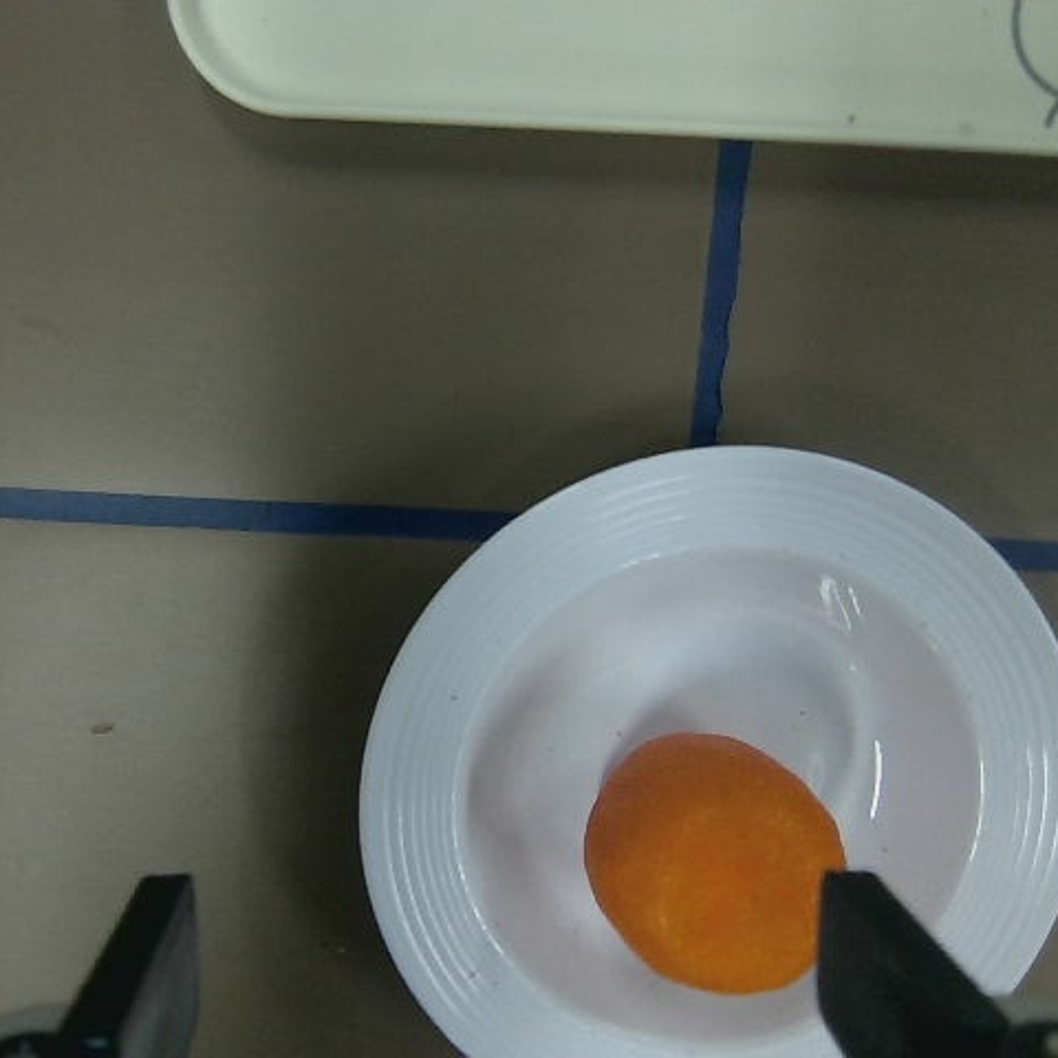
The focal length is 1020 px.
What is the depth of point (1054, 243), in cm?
31.9
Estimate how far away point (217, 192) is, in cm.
31.2
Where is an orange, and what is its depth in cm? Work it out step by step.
Location: (708, 843)
Opposite edges: (674, 980), (745, 744)
Span in pixels = √((745 − 674)² + (980 − 744)²) = 246 px
Real span ≈ 6.9 cm
Distance = focal length × real span ÷ span in pixels = 1020 × 6.9 ÷ 246 = 28.6 cm
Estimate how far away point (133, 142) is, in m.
0.309
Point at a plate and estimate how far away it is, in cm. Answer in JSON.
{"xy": [781, 600], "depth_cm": 31.8}
